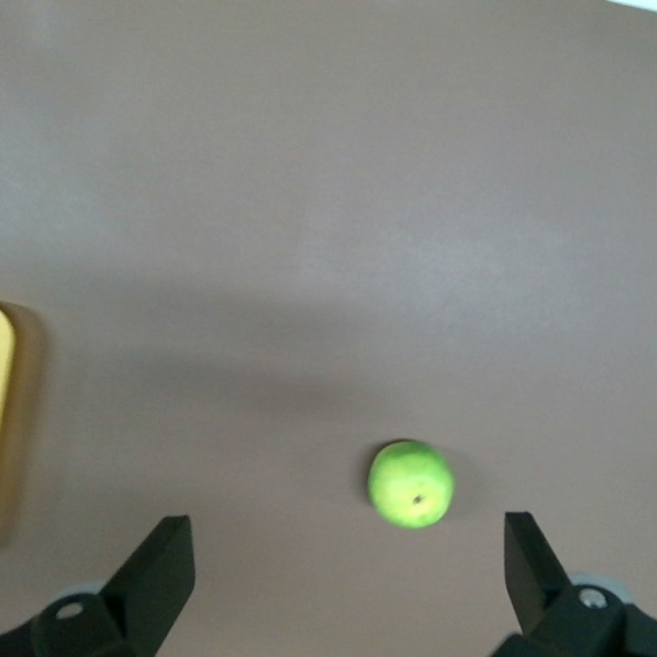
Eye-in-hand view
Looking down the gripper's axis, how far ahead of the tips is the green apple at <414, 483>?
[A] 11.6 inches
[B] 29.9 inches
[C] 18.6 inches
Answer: A
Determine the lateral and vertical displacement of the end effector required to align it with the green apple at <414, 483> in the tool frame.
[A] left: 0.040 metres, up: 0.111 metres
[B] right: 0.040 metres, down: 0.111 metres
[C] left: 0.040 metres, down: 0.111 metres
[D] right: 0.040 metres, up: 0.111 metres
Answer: B
